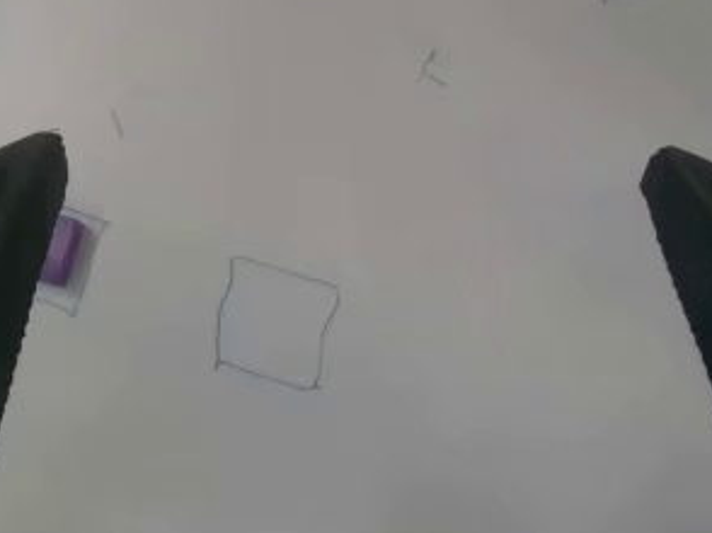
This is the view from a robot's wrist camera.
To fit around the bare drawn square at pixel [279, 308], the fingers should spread 1.9 inches.
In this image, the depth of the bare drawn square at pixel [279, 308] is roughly 13.7 inches.
